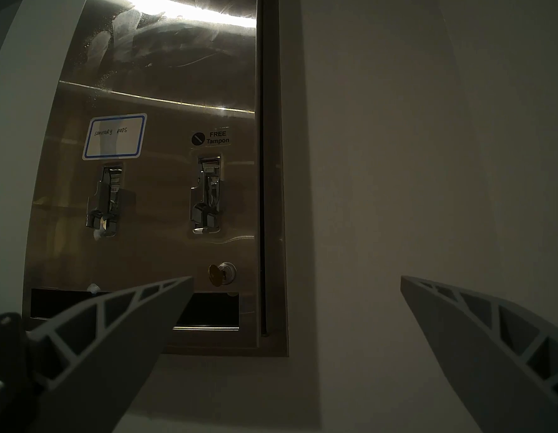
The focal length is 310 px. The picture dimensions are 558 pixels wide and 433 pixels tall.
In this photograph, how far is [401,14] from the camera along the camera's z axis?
0.408m

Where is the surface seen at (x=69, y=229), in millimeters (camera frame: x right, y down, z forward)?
(-250, 17, 352)

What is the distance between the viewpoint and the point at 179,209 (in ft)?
1.096

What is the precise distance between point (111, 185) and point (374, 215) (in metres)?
0.313

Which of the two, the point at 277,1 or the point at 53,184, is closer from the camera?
the point at 53,184

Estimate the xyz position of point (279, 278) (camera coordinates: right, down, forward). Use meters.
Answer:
(0.000, 0.070, 0.351)

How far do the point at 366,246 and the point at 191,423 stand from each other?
11.28 inches

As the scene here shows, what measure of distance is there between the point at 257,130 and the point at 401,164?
7.08 inches

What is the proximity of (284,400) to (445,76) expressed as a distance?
453 mm

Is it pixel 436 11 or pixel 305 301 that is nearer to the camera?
pixel 305 301

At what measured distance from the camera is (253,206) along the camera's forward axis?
321 millimetres

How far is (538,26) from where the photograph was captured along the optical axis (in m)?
0.367

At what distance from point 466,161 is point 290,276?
0.259m

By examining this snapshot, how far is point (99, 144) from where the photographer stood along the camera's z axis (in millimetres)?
368

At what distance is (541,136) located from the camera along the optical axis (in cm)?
33.9

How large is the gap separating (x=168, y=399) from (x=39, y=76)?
575 mm

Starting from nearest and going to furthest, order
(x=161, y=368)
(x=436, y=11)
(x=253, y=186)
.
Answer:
(x=253, y=186), (x=161, y=368), (x=436, y=11)

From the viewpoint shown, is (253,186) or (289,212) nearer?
(253,186)

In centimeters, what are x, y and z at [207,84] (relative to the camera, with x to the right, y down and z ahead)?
(-8.8, -16.0, 36.0)

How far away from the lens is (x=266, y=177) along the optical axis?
0.372 metres

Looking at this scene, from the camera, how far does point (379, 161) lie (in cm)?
36.8

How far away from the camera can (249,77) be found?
352 millimetres

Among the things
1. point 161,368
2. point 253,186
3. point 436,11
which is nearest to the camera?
point 253,186
